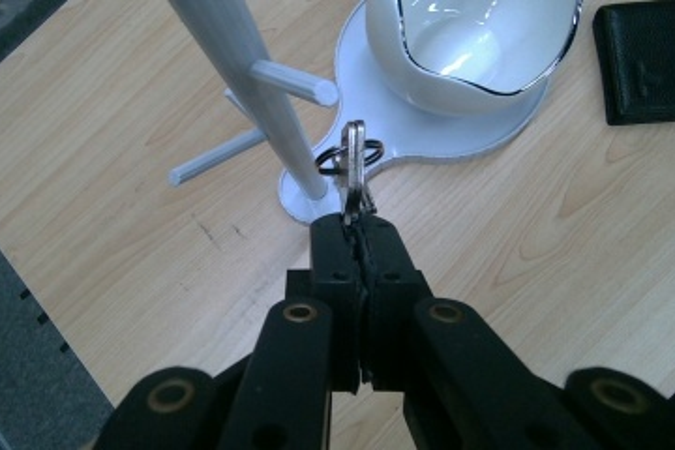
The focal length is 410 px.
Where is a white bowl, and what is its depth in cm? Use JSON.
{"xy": [465, 51], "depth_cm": 31.6}
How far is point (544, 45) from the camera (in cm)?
27.0
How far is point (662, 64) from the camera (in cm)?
29.3
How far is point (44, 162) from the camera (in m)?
0.365
